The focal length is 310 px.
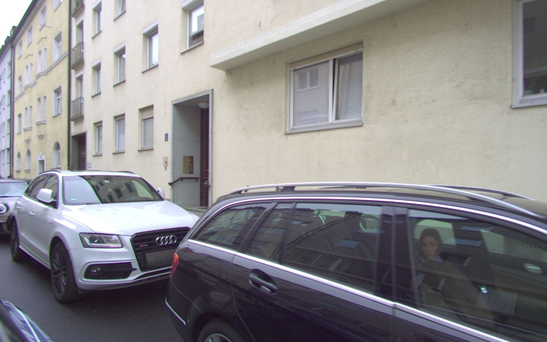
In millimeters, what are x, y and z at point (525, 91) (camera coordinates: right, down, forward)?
(3441, -1060, 4214)

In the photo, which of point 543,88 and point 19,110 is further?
point 19,110

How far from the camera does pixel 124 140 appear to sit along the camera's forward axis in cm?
1252

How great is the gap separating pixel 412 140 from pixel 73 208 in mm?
5078

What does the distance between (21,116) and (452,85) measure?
3269 centimetres

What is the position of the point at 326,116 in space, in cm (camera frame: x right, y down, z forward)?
(111, -110, 641)

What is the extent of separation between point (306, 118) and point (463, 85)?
2.99 metres

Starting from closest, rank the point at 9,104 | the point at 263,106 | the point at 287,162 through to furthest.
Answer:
1. the point at 287,162
2. the point at 263,106
3. the point at 9,104

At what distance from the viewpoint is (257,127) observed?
7.46m

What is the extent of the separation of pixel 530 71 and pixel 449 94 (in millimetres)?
986

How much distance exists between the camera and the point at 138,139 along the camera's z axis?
38.2 feet

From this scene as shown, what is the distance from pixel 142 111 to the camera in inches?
459

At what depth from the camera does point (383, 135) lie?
5.40 meters

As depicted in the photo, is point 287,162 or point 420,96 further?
point 287,162

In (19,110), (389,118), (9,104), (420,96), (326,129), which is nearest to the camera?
(420,96)

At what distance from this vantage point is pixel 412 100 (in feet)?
16.6

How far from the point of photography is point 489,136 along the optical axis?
4.39m

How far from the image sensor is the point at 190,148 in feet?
33.6

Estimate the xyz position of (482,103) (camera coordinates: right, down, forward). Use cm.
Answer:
(302, -95, 444)

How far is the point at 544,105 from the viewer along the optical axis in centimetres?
398

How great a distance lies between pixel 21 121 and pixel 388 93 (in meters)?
31.6

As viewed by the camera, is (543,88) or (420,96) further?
(420,96)

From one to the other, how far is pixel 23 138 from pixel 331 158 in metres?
29.8
